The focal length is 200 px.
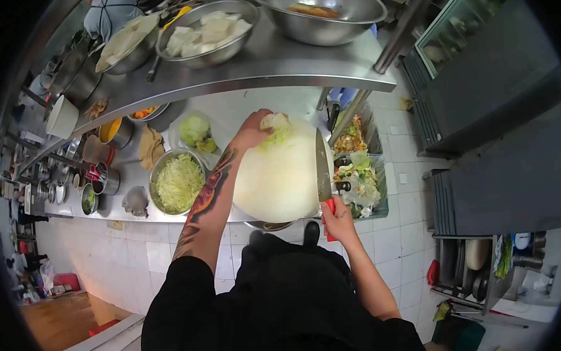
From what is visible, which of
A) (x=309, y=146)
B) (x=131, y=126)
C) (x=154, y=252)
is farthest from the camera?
(x=154, y=252)

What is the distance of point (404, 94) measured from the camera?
1635mm

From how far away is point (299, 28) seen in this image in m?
0.262

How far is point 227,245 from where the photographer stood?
1363mm

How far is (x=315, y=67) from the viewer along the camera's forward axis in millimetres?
357

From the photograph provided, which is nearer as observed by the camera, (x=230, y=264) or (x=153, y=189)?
(x=153, y=189)

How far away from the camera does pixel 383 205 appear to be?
941mm

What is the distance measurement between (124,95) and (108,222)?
1.556 metres

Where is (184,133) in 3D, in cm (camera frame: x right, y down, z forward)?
(-36.2, -16.1, 65.9)

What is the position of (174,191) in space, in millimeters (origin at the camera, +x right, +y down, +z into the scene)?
(-380, 54, 622)

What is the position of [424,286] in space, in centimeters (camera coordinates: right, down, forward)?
(137.1, 105.2, 124.7)

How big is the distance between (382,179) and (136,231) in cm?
188.3

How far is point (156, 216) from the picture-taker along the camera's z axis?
0.664m

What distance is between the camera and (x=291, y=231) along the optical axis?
1450 millimetres

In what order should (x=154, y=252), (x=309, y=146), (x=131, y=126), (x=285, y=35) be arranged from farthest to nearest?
(x=154, y=252)
(x=131, y=126)
(x=309, y=146)
(x=285, y=35)

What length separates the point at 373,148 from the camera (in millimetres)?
1024

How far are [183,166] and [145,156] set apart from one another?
25.3cm

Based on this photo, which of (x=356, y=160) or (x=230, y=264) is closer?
(x=356, y=160)

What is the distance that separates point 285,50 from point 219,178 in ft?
1.076

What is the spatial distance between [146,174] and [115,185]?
0.648 feet

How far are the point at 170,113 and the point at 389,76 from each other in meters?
0.893

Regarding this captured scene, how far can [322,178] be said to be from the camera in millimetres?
559
